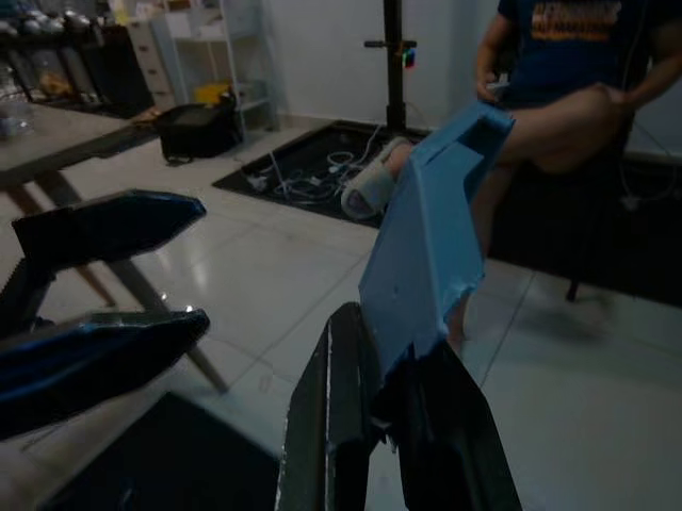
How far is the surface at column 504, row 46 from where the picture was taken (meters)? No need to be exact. Around 1.28m.
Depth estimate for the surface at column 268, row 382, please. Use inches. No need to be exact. That's 44in.
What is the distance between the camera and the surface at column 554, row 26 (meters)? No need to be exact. Around 1.08m.
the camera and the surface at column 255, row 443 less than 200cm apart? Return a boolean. true
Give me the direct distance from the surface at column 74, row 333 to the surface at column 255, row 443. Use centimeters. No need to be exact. Just about 98cm.
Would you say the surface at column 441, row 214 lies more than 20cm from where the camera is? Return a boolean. false
